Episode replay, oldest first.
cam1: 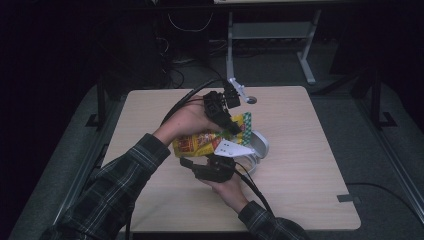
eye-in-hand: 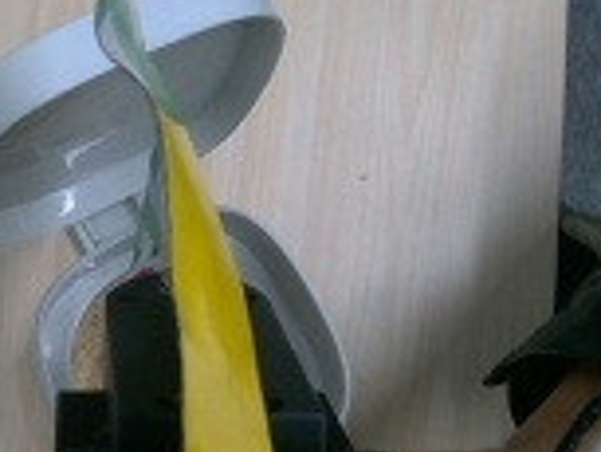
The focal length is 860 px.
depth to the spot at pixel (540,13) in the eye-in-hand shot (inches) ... 15.9
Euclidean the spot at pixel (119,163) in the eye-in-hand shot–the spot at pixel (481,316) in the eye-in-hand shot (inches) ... 7.4
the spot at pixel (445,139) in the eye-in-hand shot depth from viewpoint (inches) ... 14.7
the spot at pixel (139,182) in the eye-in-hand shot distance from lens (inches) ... 8.7
